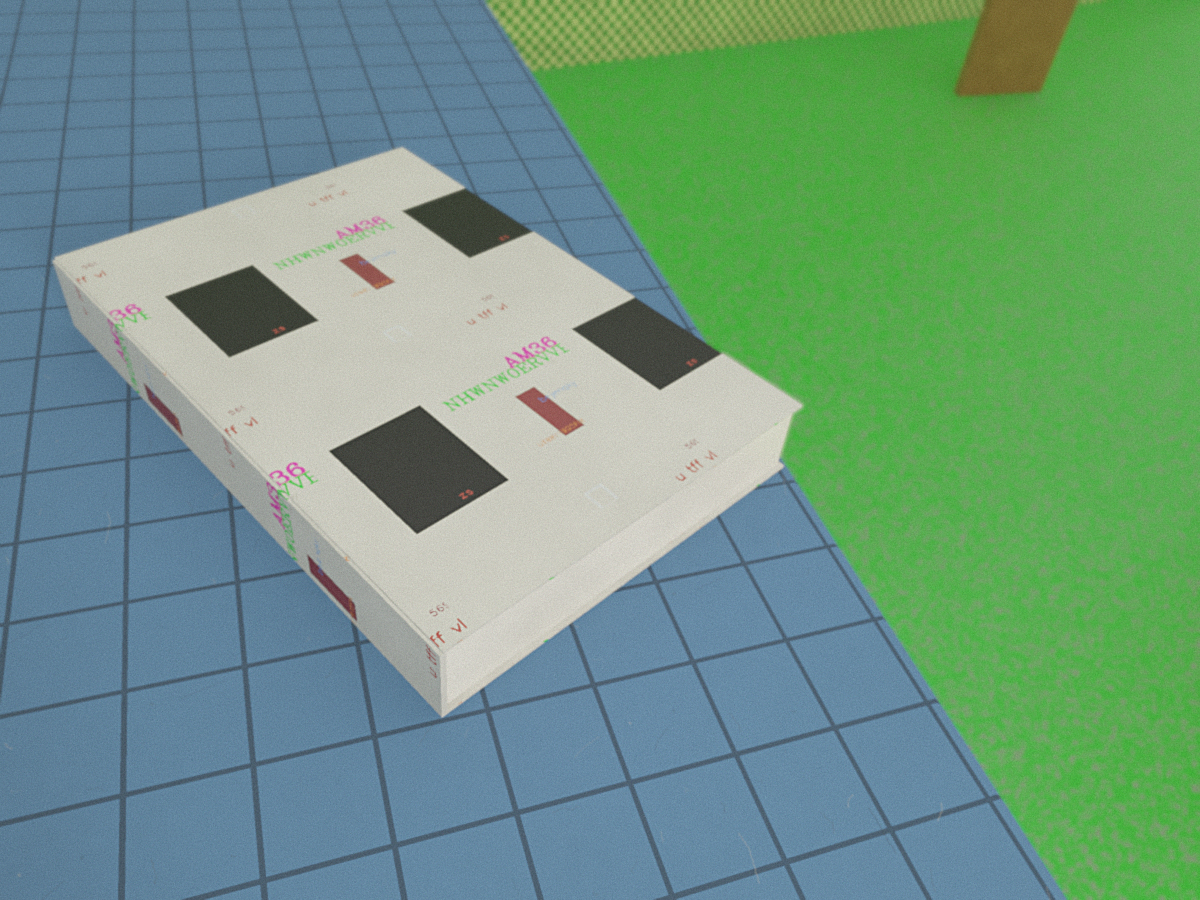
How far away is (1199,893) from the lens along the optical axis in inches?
45.52

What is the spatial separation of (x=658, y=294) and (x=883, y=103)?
262.1cm

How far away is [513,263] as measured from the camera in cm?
39.1

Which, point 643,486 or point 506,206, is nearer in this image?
point 643,486

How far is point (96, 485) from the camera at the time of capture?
32.6 centimetres

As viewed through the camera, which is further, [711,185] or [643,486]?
[711,185]

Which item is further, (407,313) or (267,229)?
(267,229)

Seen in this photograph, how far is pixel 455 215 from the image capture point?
0.413m

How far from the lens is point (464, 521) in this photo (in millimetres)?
288

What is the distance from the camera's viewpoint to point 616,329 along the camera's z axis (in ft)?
1.197

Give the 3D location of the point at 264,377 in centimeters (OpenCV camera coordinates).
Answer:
(-11.2, -2.4, 32.7)

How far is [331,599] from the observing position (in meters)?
0.301

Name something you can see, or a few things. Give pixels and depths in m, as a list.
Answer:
- book (428, 405): 0.324 m

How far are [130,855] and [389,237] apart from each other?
0.802 feet

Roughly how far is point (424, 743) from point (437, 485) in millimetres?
76

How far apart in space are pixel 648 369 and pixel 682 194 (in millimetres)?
2015

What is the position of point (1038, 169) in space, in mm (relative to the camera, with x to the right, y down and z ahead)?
(1144, -732, 2552)

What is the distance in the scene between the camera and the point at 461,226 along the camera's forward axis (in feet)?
1.336
